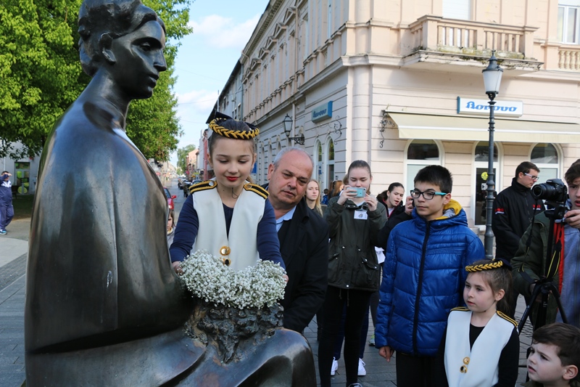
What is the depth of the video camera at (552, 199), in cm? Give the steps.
Endpoints: (554, 178), (554, 220)
Actual size ≈ 29.8 cm
Size in the image = 220 - 178 = 42 px
Focal length ≈ 480 px
Depth = focal length * actual size / size in the image = 480 * 29.8 / 42 = 340.6 cm
